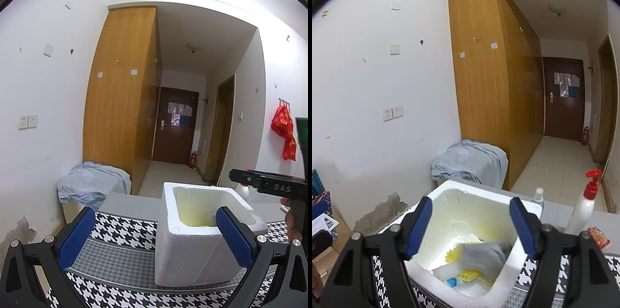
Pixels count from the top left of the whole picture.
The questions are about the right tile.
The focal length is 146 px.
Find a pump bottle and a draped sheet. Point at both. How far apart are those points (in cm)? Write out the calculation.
Pump bottle: pixel (584, 206), depth ≈ 19.0 cm
Draped sheet: pixel (470, 161), depth ≈ 123.8 cm
Gap in the image plane ≈ 22.0 cm
Depth gap = 123.8 - 19.0 = 104.8 cm
Distance = √(gap in the image plane² + depth gap²) = √(22.0² + 104.8²) = 107.1 cm
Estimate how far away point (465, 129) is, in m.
1.57
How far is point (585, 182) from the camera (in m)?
1.51
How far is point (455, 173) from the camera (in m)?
1.16
